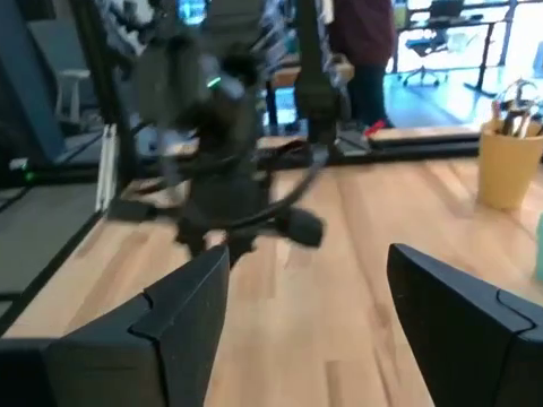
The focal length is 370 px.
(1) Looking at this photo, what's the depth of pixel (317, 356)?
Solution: 317 millimeters
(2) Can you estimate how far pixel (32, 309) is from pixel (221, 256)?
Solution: 407 millimeters
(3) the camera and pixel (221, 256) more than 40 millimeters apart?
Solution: yes
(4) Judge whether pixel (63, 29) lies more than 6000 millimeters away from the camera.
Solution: no
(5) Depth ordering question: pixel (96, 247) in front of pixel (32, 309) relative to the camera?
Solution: no
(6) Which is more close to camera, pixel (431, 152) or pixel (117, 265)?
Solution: pixel (117, 265)
